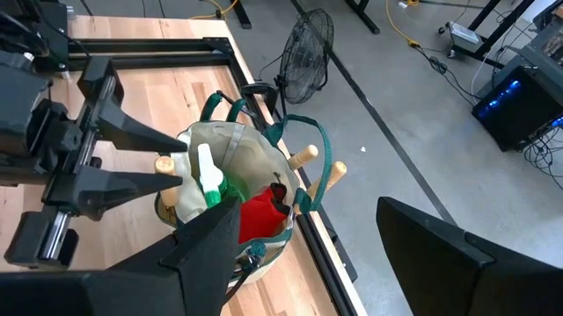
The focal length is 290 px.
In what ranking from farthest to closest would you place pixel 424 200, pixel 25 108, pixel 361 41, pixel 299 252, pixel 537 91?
pixel 361 41
pixel 537 91
pixel 424 200
pixel 299 252
pixel 25 108

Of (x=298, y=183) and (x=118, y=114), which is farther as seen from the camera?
(x=298, y=183)

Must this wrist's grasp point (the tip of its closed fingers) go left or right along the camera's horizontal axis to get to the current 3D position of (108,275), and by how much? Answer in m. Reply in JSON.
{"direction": "left", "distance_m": 0.034}

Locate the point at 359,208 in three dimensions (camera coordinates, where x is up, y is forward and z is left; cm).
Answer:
(-28.3, 158.4, -40.3)

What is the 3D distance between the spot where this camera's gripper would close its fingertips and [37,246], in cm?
19.5

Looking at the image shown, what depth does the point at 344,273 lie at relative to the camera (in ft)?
1.417

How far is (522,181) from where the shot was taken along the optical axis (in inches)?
83.18

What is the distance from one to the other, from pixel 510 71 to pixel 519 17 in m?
0.945

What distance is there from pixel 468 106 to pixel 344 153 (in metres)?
1.521

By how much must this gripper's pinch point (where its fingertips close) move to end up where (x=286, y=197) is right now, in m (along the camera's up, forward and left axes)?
(-0.031, 0.240, 0.011)

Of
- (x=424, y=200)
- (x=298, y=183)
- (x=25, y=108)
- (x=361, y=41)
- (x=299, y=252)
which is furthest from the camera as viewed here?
(x=361, y=41)

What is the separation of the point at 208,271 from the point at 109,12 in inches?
97.88

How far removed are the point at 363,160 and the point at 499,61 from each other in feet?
7.528

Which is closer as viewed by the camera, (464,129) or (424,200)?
(424,200)

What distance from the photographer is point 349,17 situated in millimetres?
2973

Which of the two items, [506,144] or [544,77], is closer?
[544,77]

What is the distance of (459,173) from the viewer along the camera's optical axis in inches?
78.11

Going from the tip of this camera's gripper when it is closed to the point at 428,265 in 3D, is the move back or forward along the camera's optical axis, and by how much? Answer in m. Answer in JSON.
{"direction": "back", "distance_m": 0.034}

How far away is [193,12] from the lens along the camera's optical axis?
2255 millimetres

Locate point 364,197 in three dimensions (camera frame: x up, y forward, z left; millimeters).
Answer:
(-232, 1639, -447)

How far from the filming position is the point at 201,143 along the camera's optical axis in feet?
1.198

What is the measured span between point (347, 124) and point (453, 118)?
1.043 m

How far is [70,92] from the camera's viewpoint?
50.7 cm

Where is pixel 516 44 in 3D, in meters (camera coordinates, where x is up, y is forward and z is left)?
(1.250, 3.099, -2.526)

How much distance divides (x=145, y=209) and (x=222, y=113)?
0.784 feet

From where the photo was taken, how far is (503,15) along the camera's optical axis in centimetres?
324.0

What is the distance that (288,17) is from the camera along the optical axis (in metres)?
2.597
